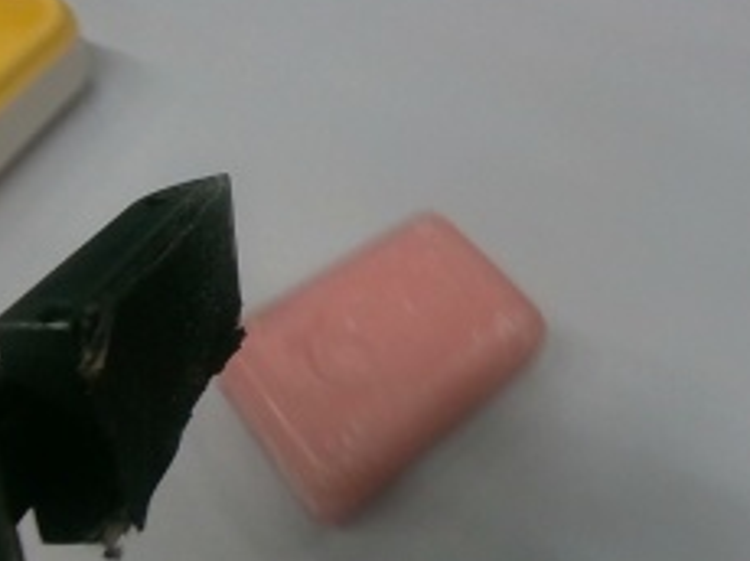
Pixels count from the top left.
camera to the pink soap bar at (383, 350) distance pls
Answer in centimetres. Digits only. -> 17.7
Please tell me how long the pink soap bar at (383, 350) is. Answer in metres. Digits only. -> 0.075
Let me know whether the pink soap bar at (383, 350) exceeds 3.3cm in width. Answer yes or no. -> yes
